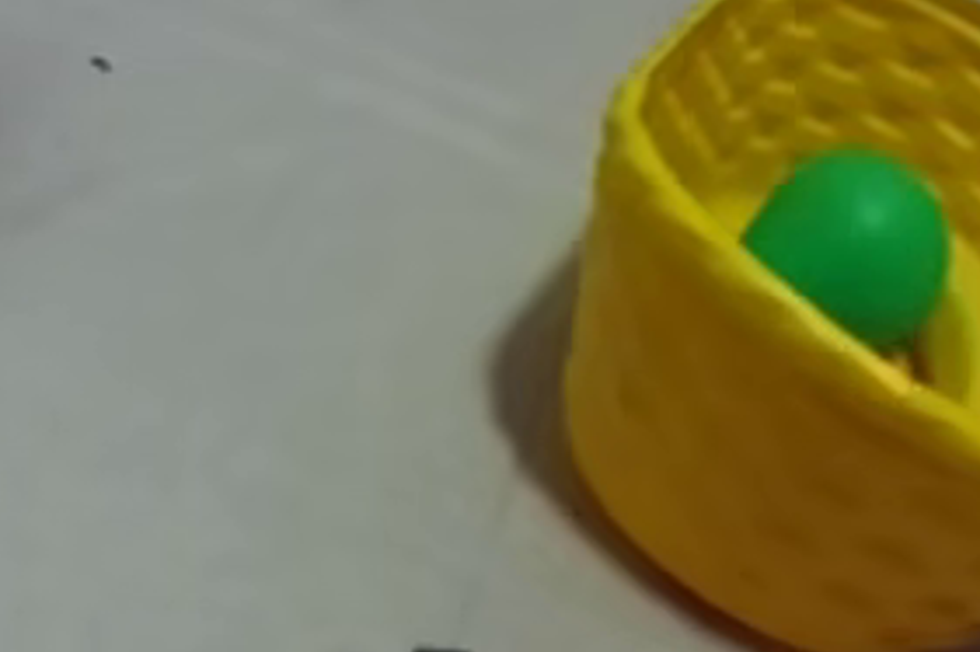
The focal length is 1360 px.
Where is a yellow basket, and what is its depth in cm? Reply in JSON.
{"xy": [870, 510], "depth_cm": 29.4}
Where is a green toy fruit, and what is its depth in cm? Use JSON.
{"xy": [845, 235], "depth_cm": 40.1}
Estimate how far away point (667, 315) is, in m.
0.301
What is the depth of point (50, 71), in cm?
42.3
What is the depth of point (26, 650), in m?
0.289
